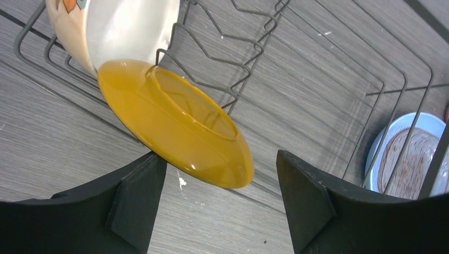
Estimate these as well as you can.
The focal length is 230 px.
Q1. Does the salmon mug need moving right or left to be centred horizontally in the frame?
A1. right

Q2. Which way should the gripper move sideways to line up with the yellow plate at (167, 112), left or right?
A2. left

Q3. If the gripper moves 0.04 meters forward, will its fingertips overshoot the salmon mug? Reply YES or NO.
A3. NO

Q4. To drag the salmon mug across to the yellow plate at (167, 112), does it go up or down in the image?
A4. down

